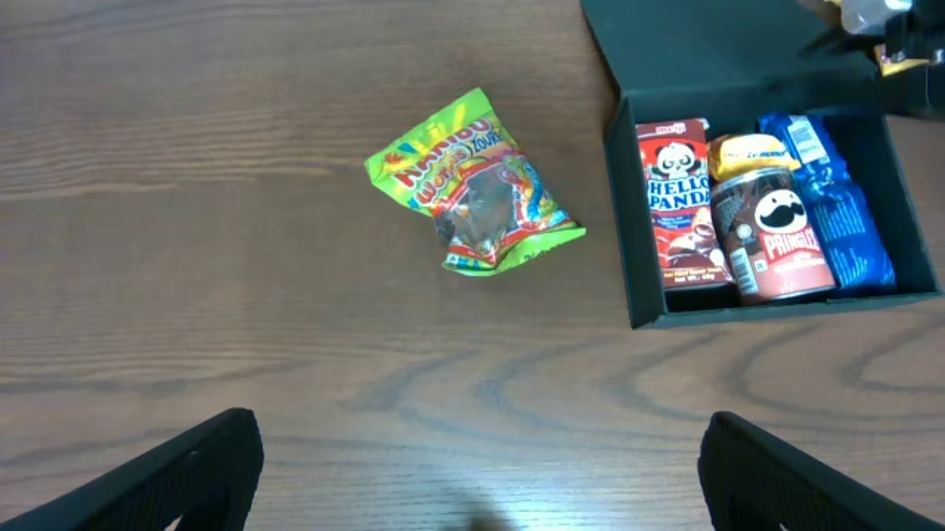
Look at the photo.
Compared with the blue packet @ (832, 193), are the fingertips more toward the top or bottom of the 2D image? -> The fingertips are closer to the bottom edge than the blue packet @ (832, 193).
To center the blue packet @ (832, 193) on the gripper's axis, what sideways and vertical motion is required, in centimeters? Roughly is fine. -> To center the blue packet @ (832, 193) on the tool axis, the gripper moves 29cm to the right and 4cm down.
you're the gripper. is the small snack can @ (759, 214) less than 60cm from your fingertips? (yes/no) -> Yes
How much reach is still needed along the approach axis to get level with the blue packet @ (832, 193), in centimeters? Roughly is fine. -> Around 30cm forward.
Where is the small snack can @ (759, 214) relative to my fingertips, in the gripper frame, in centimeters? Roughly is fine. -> It's 22cm to the right, 5cm down and 27cm forward.
